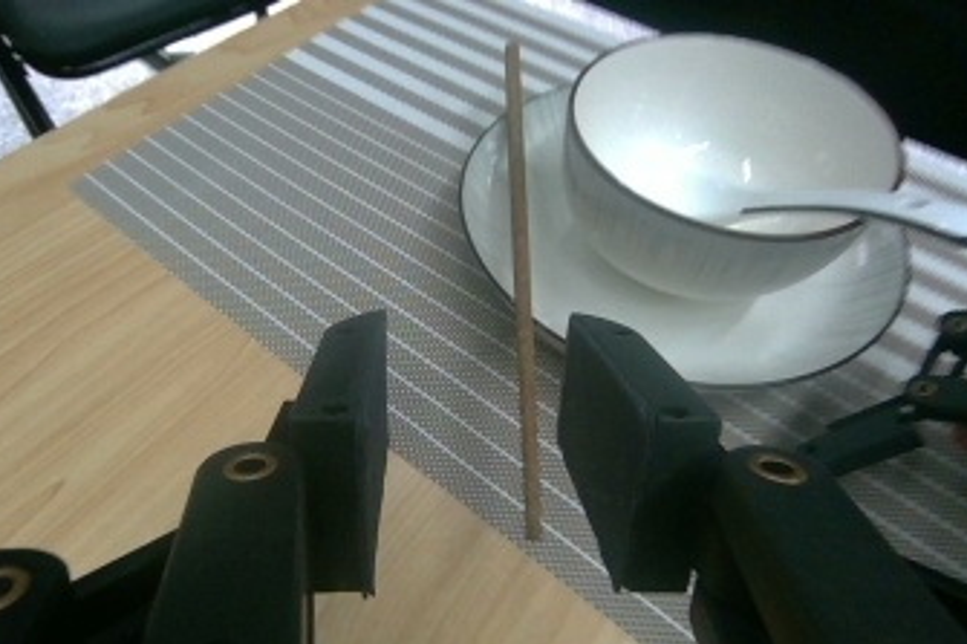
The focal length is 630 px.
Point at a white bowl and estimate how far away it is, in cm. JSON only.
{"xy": [708, 116], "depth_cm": 25.9}
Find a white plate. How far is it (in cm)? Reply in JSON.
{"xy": [786, 336], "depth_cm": 24.5}
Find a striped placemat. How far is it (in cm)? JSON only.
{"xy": [284, 194], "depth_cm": 31.0}
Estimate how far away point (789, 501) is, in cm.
6.6
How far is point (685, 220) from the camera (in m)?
0.193
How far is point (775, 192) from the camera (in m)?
0.222
